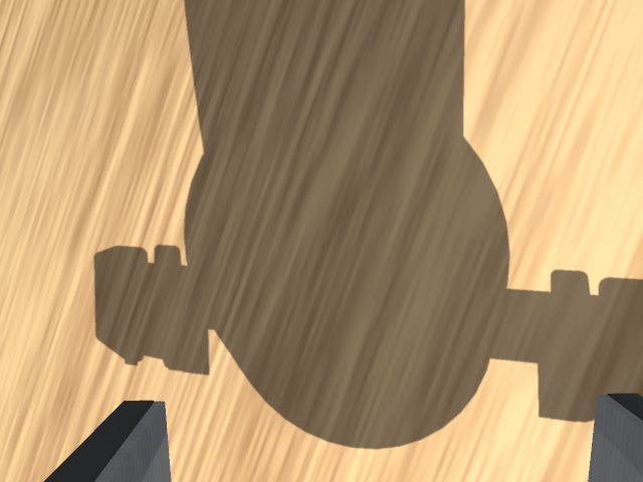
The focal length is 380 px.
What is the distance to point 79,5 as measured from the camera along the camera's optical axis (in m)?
0.148

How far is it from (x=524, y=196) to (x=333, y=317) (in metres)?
0.069

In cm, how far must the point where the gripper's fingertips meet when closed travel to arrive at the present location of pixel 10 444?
15.4

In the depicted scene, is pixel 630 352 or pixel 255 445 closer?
pixel 630 352

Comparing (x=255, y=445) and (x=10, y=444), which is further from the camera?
(x=10, y=444)

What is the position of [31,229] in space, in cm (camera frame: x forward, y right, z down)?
(15.0, -11.5, -0.5)

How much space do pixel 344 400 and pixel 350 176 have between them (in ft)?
0.238

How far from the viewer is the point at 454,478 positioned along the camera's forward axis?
11.5cm

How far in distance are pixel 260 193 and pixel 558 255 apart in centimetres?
9.4

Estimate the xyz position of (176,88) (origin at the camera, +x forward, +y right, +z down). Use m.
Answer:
(0.138, -0.053, -0.055)

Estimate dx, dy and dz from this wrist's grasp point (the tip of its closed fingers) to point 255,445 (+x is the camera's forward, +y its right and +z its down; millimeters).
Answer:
(41, -36, 23)

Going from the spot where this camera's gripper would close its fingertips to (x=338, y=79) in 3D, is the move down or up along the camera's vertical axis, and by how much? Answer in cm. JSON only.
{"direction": "up", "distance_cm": 9.9}

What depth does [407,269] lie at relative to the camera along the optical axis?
0.119 meters

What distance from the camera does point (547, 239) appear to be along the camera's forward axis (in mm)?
111

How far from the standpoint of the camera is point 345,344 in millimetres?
123

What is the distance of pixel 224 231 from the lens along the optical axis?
13.3 centimetres

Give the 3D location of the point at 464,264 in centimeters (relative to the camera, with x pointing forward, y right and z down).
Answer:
(11.6, 4.4, 0.7)

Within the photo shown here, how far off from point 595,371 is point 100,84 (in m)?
0.192

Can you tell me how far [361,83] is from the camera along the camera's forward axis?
124 mm

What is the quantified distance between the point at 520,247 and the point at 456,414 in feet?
0.177

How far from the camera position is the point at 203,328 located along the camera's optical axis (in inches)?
5.26

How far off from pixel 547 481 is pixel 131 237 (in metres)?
0.156

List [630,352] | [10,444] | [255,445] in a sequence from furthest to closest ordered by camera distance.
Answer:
1. [10,444]
2. [255,445]
3. [630,352]

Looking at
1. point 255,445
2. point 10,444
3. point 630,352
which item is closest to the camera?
point 630,352

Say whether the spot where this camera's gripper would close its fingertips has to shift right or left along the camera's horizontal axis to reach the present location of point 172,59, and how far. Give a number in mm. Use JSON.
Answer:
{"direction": "left", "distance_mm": 68}

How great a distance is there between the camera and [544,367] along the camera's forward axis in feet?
0.362
